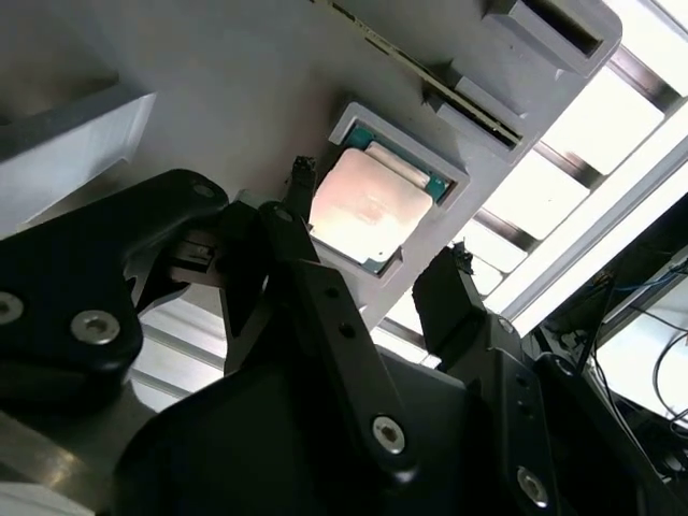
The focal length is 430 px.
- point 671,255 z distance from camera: 1078 mm
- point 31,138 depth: 113 mm
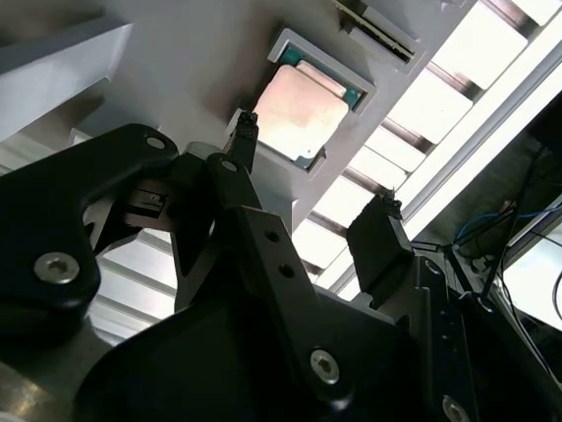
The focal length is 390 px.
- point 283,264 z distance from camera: 81 mm
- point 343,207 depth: 263 mm
